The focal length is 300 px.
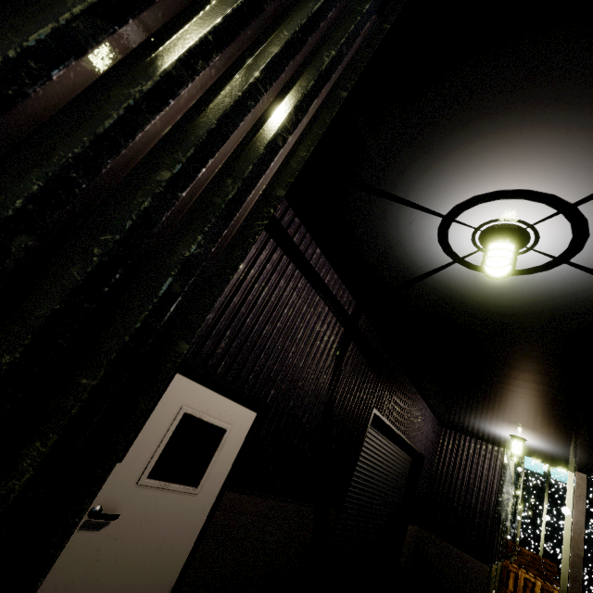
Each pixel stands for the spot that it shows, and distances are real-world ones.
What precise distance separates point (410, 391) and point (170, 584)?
6.87m

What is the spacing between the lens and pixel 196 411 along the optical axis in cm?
333

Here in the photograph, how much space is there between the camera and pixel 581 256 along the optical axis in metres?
2.81

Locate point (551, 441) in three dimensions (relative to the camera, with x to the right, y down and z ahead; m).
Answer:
(6.40, 3.64, 7.44)

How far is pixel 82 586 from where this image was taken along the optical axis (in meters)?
2.60

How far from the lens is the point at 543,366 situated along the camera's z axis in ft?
15.4

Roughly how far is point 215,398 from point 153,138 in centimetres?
323

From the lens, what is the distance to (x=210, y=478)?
354 cm

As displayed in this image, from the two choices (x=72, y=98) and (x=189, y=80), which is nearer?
(x=72, y=98)

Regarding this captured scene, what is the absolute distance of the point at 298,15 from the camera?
1.12 meters

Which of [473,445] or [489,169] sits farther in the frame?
[473,445]

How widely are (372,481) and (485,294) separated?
6.03 m

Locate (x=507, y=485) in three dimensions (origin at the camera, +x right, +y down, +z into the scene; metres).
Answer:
(8.65, 7.74, 12.17)

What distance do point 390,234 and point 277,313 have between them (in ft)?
5.82

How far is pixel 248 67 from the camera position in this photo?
0.97 m

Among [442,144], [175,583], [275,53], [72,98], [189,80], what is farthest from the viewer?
[175,583]

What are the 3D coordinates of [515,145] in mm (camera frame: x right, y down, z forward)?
(1676, -1152, 2268)

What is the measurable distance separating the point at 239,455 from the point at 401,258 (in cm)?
333

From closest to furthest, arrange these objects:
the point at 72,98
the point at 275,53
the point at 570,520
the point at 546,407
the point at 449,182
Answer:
the point at 72,98 < the point at 275,53 < the point at 449,182 < the point at 546,407 < the point at 570,520

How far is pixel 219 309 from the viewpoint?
10.9 feet

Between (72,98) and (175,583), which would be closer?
(72,98)

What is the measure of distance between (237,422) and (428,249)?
10.6 feet

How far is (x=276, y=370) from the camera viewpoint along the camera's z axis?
13.5 ft
